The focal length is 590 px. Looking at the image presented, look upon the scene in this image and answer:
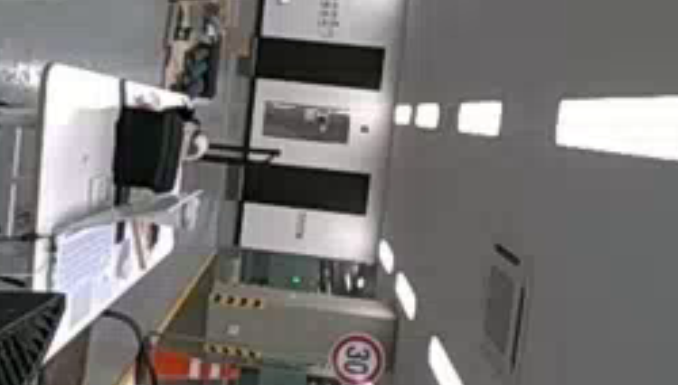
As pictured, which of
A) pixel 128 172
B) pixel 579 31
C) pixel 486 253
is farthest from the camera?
pixel 486 253

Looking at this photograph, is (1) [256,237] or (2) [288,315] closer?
(2) [288,315]

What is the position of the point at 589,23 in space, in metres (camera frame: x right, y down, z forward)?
(1.403, -0.962, 3.398)

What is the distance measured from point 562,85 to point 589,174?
67.6 cm

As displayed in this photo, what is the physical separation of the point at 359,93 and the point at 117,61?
587.2 centimetres

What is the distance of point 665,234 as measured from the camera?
2.617m

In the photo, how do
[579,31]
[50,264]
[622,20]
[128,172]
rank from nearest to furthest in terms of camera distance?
[50,264], [128,172], [622,20], [579,31]

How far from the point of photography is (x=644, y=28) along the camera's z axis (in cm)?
287.1

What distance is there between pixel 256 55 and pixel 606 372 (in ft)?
22.482

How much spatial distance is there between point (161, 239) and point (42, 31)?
46.12 inches

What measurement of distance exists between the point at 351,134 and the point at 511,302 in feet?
17.073

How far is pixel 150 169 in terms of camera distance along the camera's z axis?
4.673 feet

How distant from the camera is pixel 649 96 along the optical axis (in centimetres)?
279.0

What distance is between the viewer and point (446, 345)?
560.3 cm

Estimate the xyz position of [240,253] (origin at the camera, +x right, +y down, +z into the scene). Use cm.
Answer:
(-152.5, 92.3, 893.8)

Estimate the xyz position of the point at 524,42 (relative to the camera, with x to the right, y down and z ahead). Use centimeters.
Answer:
(133.1, -109.6, 433.1)

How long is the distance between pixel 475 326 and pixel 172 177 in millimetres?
3813

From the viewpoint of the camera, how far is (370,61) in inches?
351.36

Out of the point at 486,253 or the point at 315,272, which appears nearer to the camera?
the point at 486,253

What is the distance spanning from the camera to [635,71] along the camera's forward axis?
2.914m

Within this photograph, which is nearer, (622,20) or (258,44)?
(622,20)

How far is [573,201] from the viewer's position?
3437mm

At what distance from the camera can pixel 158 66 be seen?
13.572 ft
